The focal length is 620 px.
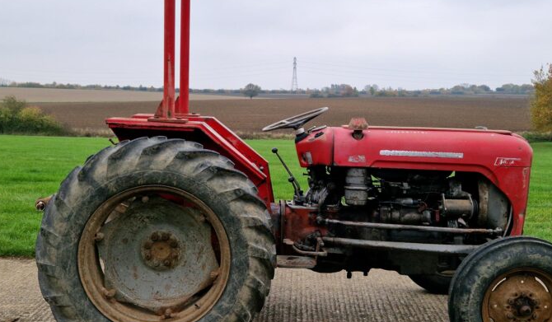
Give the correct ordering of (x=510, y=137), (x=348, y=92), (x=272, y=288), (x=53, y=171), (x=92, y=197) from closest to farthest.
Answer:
(x=92, y=197) → (x=510, y=137) → (x=272, y=288) → (x=53, y=171) → (x=348, y=92)

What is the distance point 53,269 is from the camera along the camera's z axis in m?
3.47

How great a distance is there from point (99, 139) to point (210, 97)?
115ft

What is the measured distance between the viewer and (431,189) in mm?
4214

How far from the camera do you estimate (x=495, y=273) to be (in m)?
3.57

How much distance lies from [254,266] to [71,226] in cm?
105

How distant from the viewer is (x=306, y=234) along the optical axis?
14.2 ft

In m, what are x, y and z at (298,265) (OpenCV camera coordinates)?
(0.15, 0.68, 3.98)

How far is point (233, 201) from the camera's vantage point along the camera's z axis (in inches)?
137

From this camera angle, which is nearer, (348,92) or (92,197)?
(92,197)

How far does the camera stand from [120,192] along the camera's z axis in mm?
3516

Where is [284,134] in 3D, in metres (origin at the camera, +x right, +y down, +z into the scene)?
(0.54, -1.63, 38.21)

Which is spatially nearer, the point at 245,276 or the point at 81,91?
the point at 245,276

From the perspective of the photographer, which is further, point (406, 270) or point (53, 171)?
point (53, 171)

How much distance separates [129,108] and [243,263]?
153 ft

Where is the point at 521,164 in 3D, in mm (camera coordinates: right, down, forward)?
(1638, 22, 4065)

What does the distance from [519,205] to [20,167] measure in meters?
14.4

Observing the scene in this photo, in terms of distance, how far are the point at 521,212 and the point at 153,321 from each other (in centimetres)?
250

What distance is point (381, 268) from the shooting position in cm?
426

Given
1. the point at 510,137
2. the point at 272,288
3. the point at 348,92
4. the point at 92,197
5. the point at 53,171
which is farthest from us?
the point at 348,92

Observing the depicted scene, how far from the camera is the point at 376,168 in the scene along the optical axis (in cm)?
418

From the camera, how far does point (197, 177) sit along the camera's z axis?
3.47 meters

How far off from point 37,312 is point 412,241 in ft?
8.96
